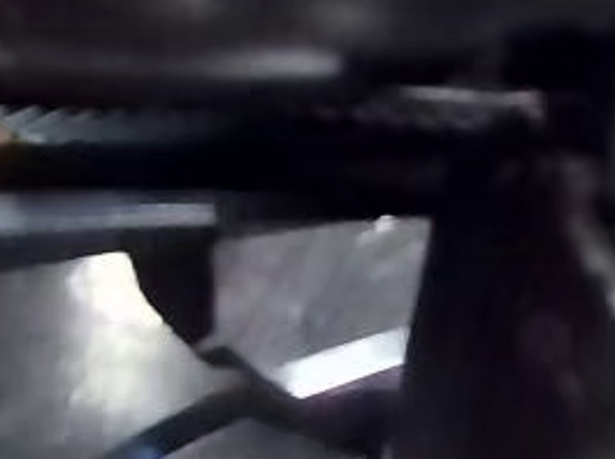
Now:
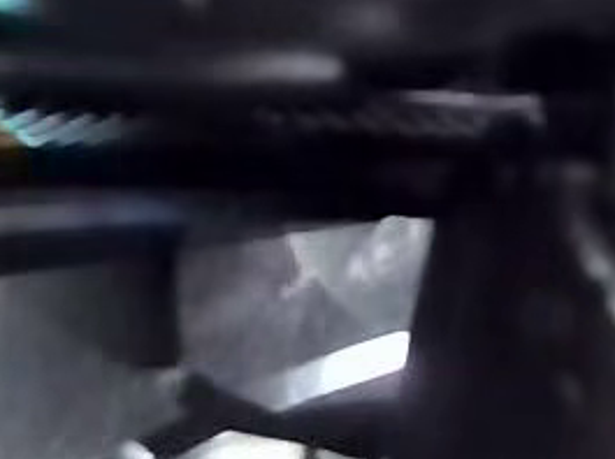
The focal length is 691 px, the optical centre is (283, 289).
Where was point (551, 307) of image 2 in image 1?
on the gripper
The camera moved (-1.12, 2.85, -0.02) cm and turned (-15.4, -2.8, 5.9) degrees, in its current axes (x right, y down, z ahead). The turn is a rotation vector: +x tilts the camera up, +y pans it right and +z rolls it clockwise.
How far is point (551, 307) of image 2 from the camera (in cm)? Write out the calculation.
Same point in image 1: it moves with the camera, so can't triangulate
Estimated depth ≈ 5.2 cm
